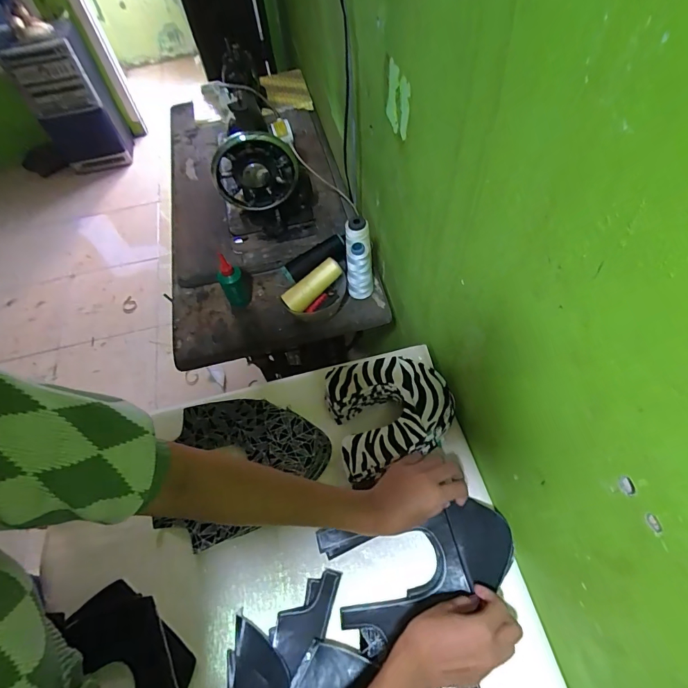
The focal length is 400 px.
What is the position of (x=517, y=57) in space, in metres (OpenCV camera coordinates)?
(0.117, -0.193, 0.270)

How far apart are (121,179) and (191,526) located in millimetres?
2180

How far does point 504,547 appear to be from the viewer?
0.475 metres

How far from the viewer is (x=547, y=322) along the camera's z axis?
1.047 ft

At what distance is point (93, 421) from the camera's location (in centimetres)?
28.2

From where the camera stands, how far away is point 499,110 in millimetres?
307

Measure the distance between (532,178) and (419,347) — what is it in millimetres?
397

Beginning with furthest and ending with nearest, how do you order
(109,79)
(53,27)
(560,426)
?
(109,79) → (53,27) → (560,426)

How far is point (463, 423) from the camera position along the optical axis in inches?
21.90

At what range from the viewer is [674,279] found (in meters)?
0.198

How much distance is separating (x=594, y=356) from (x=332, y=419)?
1.309 feet

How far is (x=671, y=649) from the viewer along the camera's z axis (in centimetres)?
27.0

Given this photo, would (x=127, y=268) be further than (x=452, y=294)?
Yes

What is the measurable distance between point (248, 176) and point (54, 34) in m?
1.695

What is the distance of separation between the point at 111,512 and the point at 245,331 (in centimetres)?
42.9

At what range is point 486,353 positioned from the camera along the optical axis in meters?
0.440

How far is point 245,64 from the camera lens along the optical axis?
0.781 meters

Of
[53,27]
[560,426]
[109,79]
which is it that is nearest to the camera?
[560,426]

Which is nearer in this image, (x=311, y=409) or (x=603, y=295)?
(x=603, y=295)

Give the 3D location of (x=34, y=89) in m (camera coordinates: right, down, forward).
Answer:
(-1.336, -1.096, 1.727)

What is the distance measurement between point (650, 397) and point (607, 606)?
0.704 ft

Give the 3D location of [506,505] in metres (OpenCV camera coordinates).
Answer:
(0.198, 0.197, 0.487)

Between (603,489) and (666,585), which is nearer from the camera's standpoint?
(666,585)
